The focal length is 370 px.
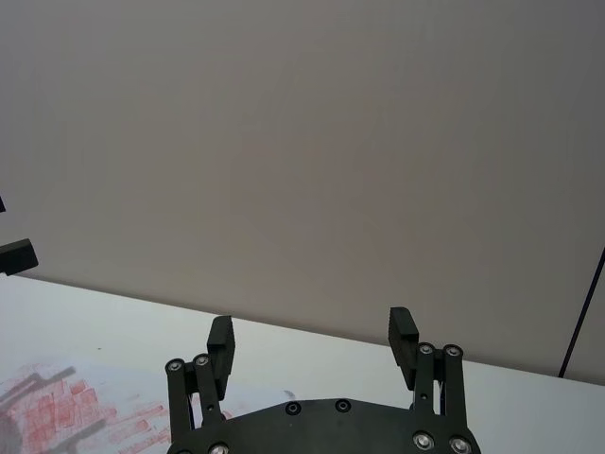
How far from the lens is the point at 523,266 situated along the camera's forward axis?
14.61 inches

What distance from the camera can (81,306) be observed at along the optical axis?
45.6cm

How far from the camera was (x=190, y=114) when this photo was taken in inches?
15.31

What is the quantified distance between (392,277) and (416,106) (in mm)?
179

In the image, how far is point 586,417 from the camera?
1.151 ft

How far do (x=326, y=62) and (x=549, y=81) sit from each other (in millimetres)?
191

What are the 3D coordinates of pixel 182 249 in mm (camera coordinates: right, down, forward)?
(-148, 27, 451)

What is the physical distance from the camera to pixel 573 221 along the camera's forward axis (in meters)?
0.345

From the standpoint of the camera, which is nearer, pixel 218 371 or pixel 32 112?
pixel 218 371

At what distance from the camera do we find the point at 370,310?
1.400 feet

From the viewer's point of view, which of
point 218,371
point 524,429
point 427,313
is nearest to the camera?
point 218,371

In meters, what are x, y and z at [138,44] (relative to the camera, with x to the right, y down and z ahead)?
(-0.170, -0.186, 0.376)

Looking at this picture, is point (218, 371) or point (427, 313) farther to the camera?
point (427, 313)

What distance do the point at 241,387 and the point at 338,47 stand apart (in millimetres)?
332

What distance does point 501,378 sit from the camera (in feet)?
1.273

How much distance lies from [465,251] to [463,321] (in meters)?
0.085

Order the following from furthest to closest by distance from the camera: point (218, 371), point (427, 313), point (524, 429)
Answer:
point (427, 313) → point (524, 429) → point (218, 371)

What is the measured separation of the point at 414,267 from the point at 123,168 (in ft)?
1.142

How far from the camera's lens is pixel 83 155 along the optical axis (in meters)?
0.435

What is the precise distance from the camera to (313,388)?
1.190 ft

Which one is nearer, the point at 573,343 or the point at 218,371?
the point at 218,371

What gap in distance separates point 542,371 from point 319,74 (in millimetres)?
397

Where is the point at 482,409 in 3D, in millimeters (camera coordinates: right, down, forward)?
(171, 174, 352)
